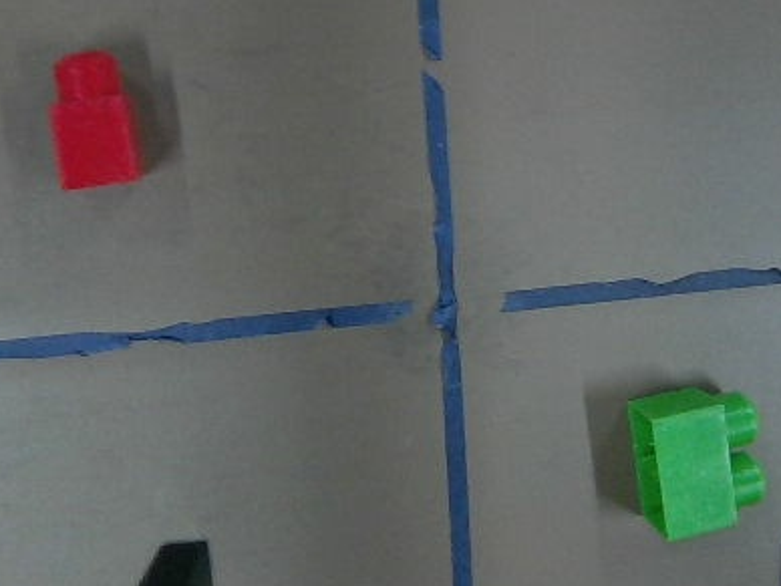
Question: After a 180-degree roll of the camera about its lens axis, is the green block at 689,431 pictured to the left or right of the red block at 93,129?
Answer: left

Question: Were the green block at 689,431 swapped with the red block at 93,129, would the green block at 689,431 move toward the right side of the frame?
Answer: no

